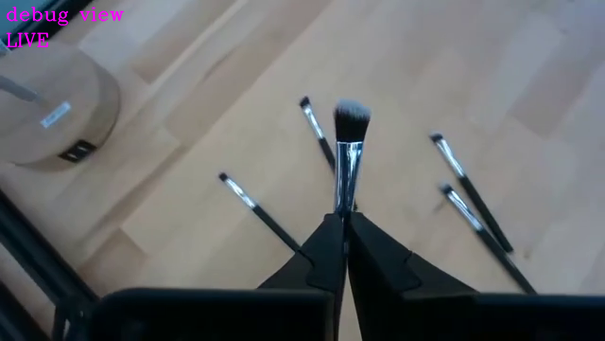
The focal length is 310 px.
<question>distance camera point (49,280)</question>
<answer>around 28.3cm</answer>
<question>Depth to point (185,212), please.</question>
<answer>around 31.0cm</answer>
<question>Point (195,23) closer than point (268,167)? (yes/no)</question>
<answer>no</answer>
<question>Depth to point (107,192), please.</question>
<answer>around 31.8cm</answer>
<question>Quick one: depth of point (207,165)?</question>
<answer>around 32.1cm</answer>
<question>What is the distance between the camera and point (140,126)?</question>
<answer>around 33.6cm</answer>
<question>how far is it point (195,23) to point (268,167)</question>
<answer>around 20.5cm</answer>
